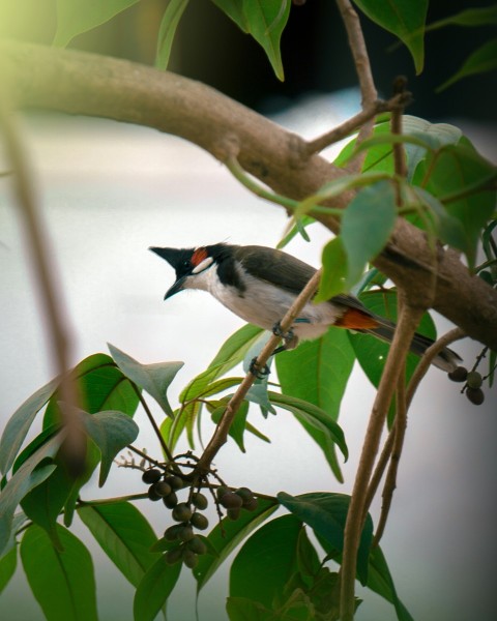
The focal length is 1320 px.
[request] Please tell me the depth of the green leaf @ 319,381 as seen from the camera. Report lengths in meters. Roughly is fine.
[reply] approximately 0.92 meters
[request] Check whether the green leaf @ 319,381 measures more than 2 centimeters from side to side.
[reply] yes
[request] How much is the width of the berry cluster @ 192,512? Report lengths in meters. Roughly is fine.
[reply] approximately 0.06 meters
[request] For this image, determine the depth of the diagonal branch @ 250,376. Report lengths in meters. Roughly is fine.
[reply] approximately 0.75 meters
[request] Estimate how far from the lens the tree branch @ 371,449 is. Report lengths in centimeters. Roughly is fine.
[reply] approximately 71 centimeters
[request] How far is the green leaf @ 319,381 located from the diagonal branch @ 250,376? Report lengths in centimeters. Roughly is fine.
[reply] approximately 18 centimeters
